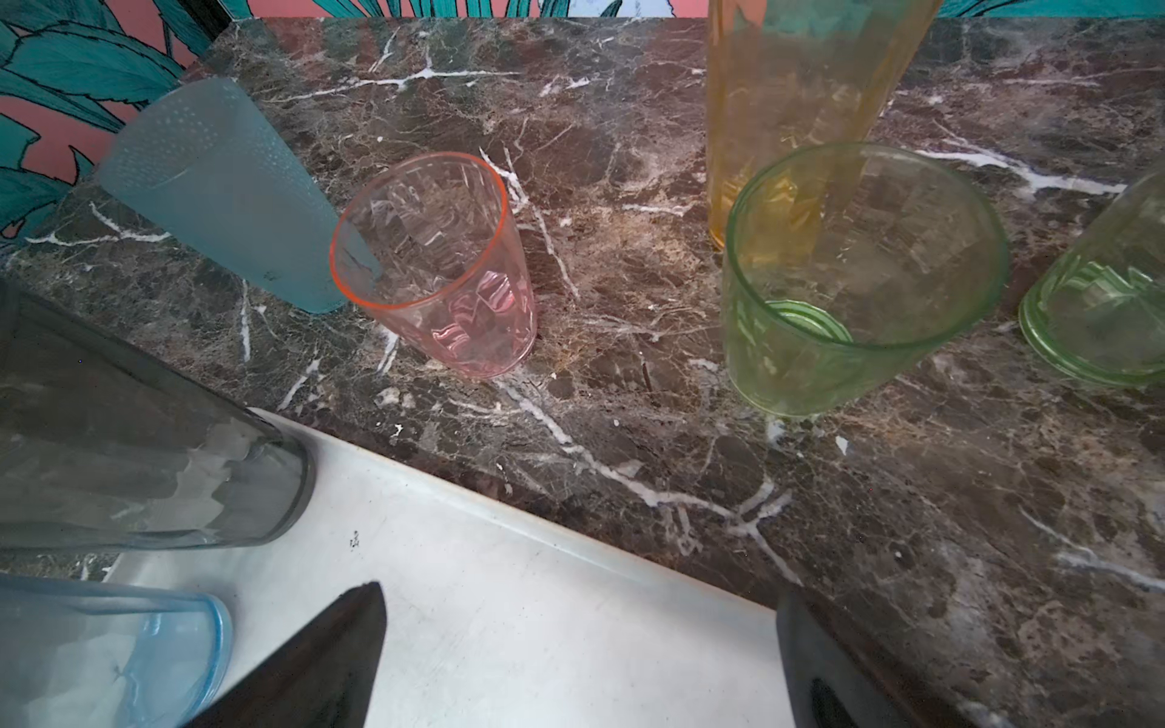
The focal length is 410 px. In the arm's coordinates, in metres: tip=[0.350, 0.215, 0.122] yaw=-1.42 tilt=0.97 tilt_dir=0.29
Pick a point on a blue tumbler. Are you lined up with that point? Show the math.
Blue tumbler: pixel (115, 656)
Spot straight below the gripper: (618, 608)
Gap right in the picture ≈ -0.200 m
Gap up in the picture ≈ -0.015 m
Picture right, in the arm's axes = (cos(yaw), sin(yaw)) = (cos(-1.42), sin(-1.42)) = (0.150, -0.989)
Picture up, in the arm's axes = (-sin(yaw), cos(yaw)) = (0.989, 0.150)
Move = gap right · picture right + gap up · picture up = -0.200 · (0.150, -0.989) + (-0.015) · (0.989, 0.150) = (-0.045, 0.196) m
New position = tip + move = (0.350, 0.215) + (-0.045, 0.196) = (0.305, 0.411) m
Distance to move = √((-0.045)² + 0.196²) = 0.201 m
Lined up (within 0.02 m)? 0.201 ≥ 0.02, so no
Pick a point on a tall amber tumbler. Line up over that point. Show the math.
Tall amber tumbler: pixel (807, 62)
Spot straight below the gripper: (618, 608)
Gap right in the picture ≈ 0.087 m
Gap up in the picture ≈ 0.159 m
Picture right, in the arm's axes = (cos(yaw), sin(yaw)) = (cos(-1.42), sin(-1.42)) = (0.150, -0.989)
Picture up, in the arm's axes = (-sin(yaw), cos(yaw)) = (0.989, 0.150)
Move = gap right · picture right + gap up · picture up = 0.087 · (0.150, -0.989) + 0.159 · (0.989, 0.150) = (0.170, -0.062) m
New position = tip + move = (0.350, 0.215) + (0.170, -0.062) = (0.520, 0.153) m
Distance to move = √(0.170² + (-0.062)²) = 0.181 m
Lined up to begin with (within 0.02 m)? 0.181 ≥ 0.02, so no
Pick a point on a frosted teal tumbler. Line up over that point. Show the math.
Frosted teal tumbler: pixel (200, 165)
Spot straight below the gripper: (618, 608)
Gap right in the picture ≈ -0.176 m
Gap up in the picture ≈ 0.173 m
Picture right, in the arm's axes = (cos(yaw), sin(yaw)) = (cos(-1.42), sin(-1.42)) = (0.150, -0.989)
Picture up, in the arm's axes = (-sin(yaw), cos(yaw)) = (0.989, 0.150)
Move = gap right · picture right + gap up · picture up = -0.176 · (0.150, -0.989) + 0.173 · (0.989, 0.150) = (0.145, 0.200) m
New position = tip + move = (0.350, 0.215) + (0.145, 0.200) = (0.495, 0.415) m
Distance to move = √(0.145² + 0.200²) = 0.247 m
Lined up to begin with (within 0.02 m)? 0.247 ≥ 0.02, so no
